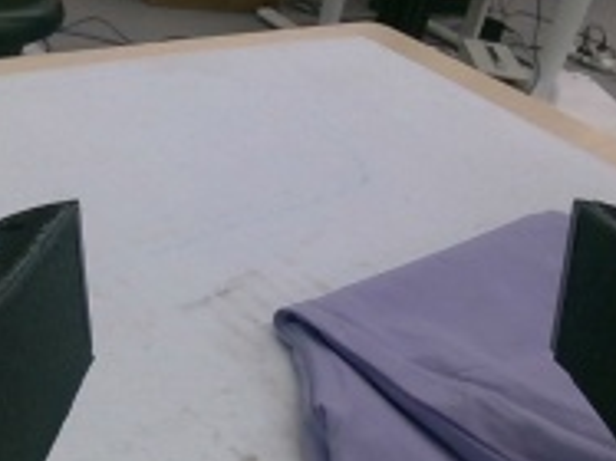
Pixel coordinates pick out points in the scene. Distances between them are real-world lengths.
pixel (159, 159) → pixel (205, 192) length	4.1 cm.
pixel (495, 238) distance from lens	40.4 cm.
farther item, pixel (505, 212) vs pixel (205, 192)	Pixel (505, 212).
depth to pixel (344, 139)	48.3 cm.
camera-to-pixel (159, 159) distance	40.9 cm.
depth at pixel (298, 209)	39.7 cm.
